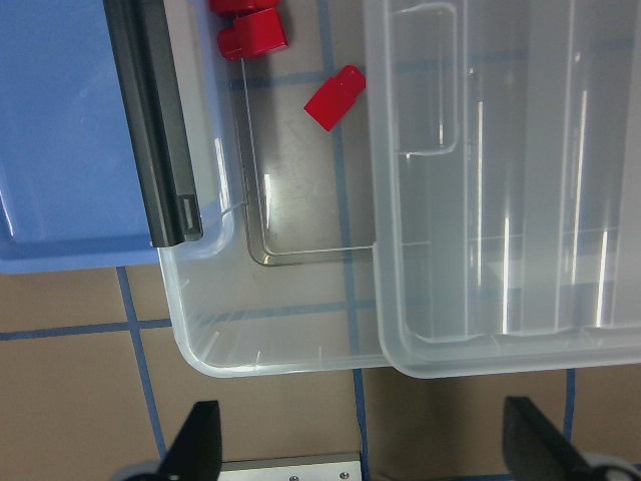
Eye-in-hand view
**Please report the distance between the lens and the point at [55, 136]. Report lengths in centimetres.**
44.9 cm

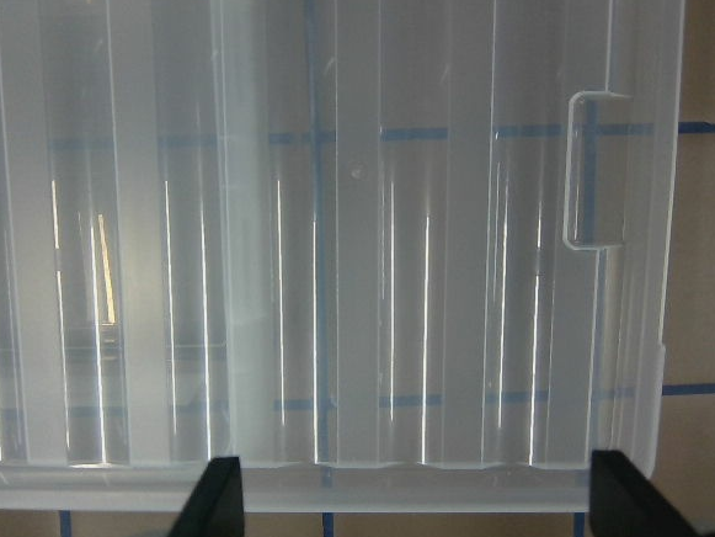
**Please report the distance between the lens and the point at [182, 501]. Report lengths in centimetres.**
37.8 cm

